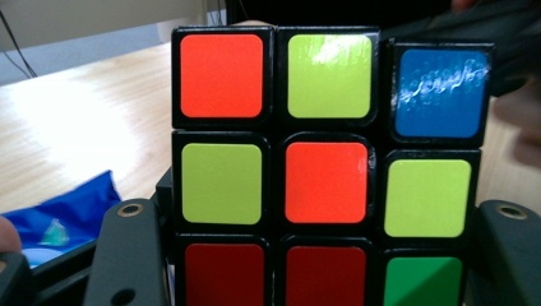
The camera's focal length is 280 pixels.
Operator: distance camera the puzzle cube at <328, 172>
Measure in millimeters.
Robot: about 66 millimeters
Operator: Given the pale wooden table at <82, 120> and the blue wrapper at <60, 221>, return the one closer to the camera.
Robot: the blue wrapper
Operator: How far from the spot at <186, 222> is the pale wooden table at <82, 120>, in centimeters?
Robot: about 30.8 centimeters
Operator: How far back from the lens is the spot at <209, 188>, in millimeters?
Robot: about 69 millimeters
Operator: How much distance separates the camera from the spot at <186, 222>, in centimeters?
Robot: about 7.0 centimeters
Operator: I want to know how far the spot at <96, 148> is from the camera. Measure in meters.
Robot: about 0.274 meters
